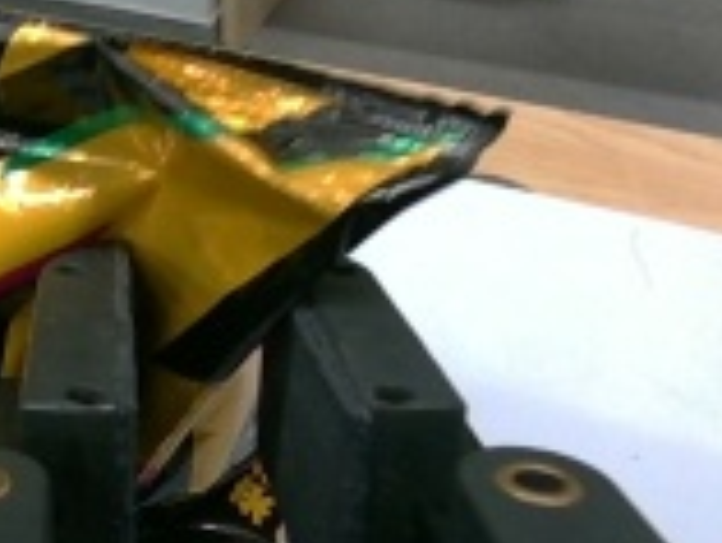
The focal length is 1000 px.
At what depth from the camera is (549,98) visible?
1606 mm

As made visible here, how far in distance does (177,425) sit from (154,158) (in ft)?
0.089

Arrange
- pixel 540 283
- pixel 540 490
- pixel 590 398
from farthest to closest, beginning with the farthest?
pixel 540 283 → pixel 590 398 → pixel 540 490

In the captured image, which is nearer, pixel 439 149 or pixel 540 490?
pixel 540 490

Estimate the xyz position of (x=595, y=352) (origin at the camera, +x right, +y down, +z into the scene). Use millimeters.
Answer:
(70, 25, 339)

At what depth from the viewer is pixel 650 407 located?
32.4 cm

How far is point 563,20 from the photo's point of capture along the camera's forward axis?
1791 millimetres

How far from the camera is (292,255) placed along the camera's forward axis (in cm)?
9.3

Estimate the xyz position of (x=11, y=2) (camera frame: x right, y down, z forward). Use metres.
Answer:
(-0.588, -0.463, 1.622)

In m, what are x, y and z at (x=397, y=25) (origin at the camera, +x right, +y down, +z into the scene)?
(0.056, -0.416, 1.748)

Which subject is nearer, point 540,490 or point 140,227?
point 540,490

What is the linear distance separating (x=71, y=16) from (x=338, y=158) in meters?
1.643

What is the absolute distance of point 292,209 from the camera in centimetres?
9.2

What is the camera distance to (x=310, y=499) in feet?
0.287

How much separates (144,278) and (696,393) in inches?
10.34

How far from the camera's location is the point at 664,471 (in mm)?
305

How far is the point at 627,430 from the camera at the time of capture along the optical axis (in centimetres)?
31.5

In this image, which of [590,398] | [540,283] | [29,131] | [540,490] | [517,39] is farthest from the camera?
[517,39]

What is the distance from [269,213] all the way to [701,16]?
186.3 centimetres

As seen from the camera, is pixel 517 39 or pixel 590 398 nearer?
pixel 590 398

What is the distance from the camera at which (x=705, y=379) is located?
335 millimetres
